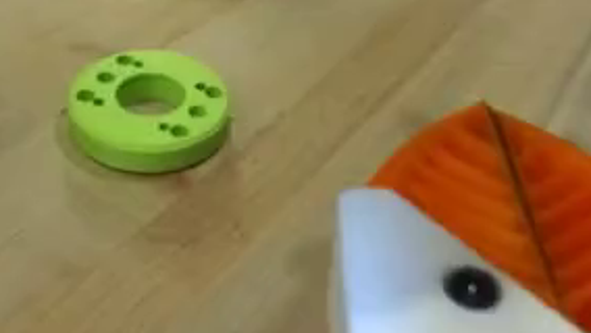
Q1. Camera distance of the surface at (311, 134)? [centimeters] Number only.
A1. 44.1

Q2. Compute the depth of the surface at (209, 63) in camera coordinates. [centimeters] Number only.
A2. 48.1

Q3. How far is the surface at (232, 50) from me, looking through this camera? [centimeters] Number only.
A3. 49.4

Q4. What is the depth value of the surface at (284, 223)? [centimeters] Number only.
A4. 38.7

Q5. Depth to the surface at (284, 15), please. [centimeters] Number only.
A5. 53.6

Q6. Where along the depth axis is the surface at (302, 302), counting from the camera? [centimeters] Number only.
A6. 35.3

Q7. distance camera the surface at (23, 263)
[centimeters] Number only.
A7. 34.9

